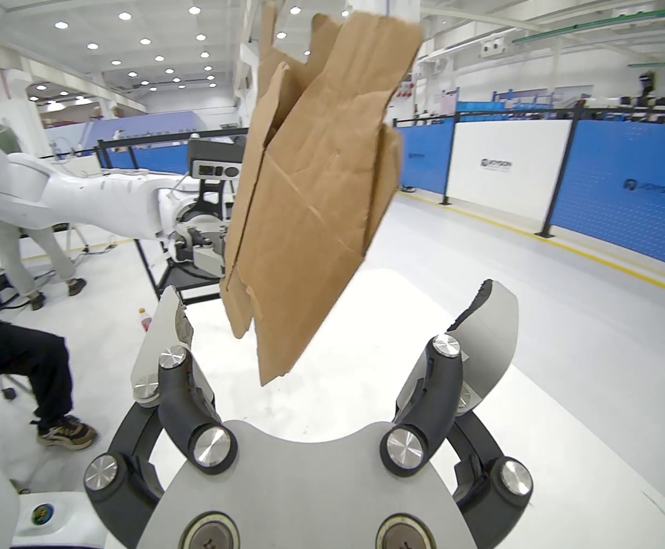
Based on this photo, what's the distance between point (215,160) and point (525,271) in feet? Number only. 7.7
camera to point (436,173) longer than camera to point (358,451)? yes
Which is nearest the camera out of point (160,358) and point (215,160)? point (160,358)
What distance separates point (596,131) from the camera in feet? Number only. 6.3
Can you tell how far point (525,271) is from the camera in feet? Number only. 6.6
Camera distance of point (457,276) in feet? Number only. 6.7
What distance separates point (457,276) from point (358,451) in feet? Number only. 7.2
